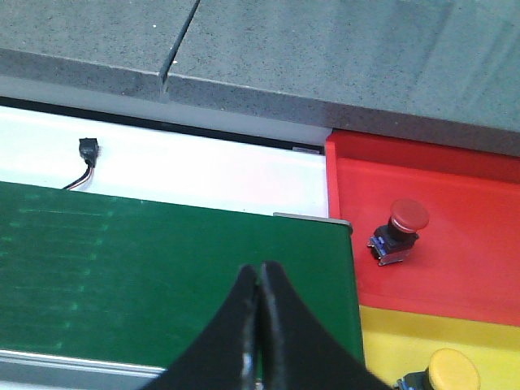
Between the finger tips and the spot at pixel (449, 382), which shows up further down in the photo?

The spot at pixel (449, 382)

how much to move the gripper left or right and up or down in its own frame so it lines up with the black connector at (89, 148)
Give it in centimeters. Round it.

21 to the left, then 6 down

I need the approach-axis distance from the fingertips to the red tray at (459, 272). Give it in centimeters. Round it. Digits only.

29

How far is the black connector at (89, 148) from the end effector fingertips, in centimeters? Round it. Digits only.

43

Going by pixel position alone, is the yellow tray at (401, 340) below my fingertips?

Yes

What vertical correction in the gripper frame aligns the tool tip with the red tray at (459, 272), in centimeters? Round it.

18 down

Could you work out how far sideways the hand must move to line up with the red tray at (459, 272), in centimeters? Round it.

22 to the right

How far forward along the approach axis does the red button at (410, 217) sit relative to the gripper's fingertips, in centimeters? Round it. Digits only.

26

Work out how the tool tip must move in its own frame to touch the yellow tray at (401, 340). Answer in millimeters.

134 to the right, then 205 down, then 214 forward

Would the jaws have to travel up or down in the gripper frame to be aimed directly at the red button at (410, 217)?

down

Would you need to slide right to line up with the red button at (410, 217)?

Yes

